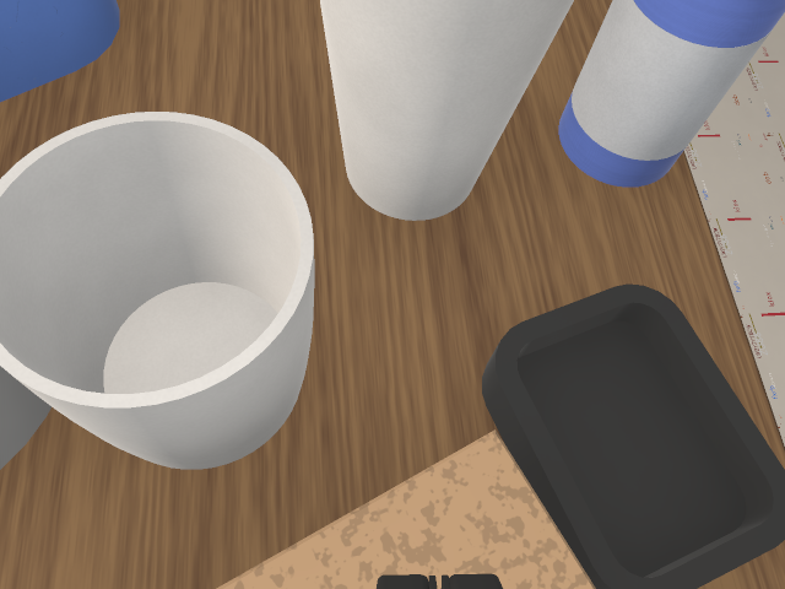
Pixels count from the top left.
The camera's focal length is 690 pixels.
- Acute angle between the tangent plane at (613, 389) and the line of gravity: 90°
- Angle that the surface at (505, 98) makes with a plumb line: 7°
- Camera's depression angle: 63°
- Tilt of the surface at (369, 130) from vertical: 7°
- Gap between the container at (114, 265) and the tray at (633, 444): 49 mm
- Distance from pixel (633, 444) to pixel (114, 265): 147 mm
